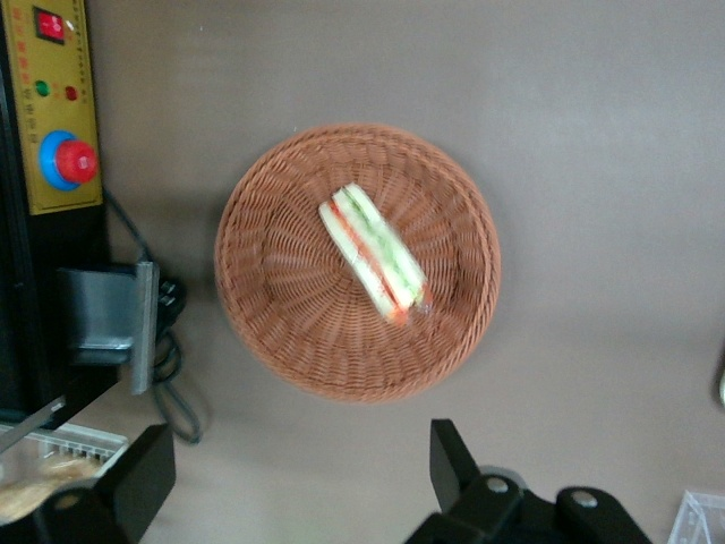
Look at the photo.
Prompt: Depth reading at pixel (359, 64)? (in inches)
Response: 17.6 inches.

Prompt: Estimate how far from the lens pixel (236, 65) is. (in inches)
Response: 18.0 inches.

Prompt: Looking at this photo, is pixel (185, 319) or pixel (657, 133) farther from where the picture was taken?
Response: Pixel (185, 319).

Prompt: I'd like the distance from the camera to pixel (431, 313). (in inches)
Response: 19.4 inches.

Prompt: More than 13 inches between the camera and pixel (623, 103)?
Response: Yes.

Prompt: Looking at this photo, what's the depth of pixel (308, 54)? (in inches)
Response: 17.7 inches.

